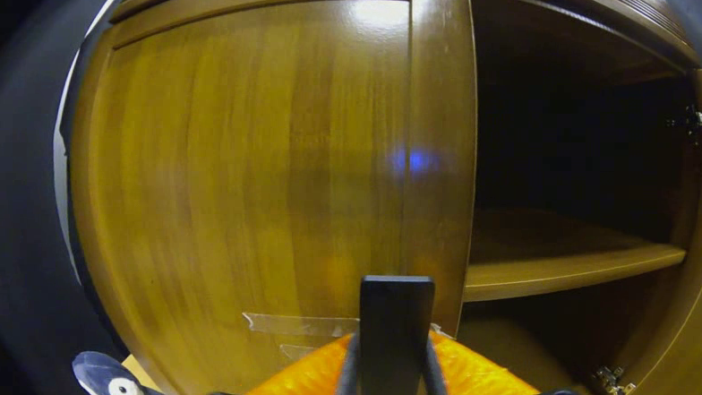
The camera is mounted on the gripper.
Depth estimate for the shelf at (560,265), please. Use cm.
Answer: 16 cm.
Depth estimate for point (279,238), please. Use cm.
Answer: 15 cm.
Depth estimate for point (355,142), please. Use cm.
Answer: 14 cm.
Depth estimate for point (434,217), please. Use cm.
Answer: 14 cm.
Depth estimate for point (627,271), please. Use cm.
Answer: 13 cm.
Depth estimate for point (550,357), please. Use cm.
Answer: 32 cm.
